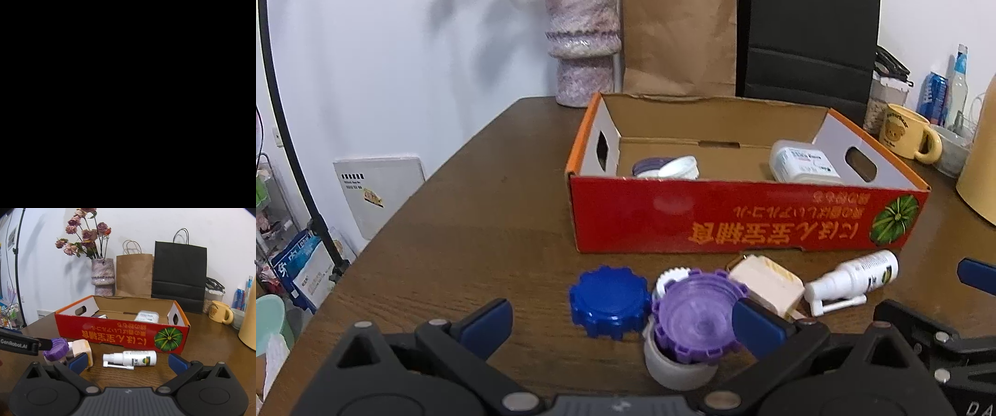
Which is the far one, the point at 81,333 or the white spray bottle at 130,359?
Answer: point at 81,333
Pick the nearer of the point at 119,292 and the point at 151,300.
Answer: point at 151,300
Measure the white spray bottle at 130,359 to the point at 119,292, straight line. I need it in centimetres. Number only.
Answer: 54
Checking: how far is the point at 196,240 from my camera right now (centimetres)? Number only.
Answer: 53
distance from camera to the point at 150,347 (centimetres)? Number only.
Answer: 26
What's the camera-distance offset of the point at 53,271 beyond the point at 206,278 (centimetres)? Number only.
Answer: 40
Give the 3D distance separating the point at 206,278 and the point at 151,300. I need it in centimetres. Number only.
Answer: 31
